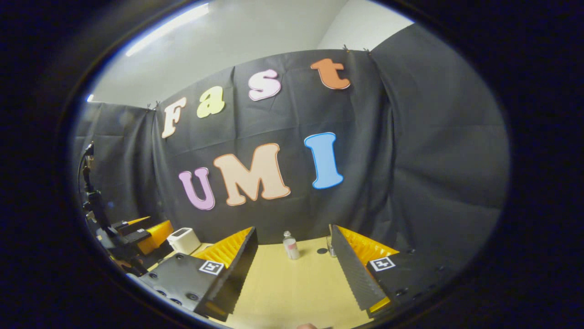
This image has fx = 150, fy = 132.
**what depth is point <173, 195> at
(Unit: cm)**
The camera is 85.2 centimetres from point <173, 195>.

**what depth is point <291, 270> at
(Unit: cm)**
The camera is 53.2 centimetres from point <291, 270>.

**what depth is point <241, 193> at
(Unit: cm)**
The camera is 79.0 centimetres from point <241, 193>.

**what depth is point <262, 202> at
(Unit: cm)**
The camera is 78.9 centimetres from point <262, 202>.

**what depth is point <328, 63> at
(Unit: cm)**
The camera is 73.0 centimetres from point <328, 63>.

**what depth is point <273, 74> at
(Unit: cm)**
The camera is 75.2 centimetres from point <273, 74>.

